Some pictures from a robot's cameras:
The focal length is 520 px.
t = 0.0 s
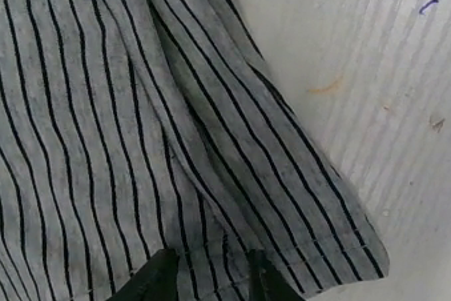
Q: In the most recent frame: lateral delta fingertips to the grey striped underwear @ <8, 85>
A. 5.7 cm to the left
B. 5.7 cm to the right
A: A
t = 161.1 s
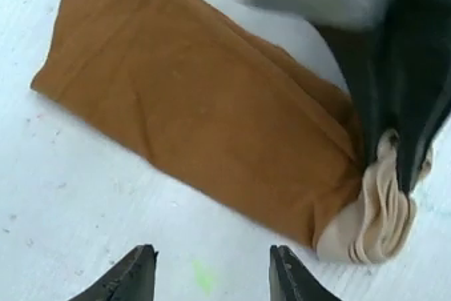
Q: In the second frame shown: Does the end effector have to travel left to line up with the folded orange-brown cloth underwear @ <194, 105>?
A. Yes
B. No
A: A
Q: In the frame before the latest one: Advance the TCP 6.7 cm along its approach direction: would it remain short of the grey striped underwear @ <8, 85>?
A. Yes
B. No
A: B
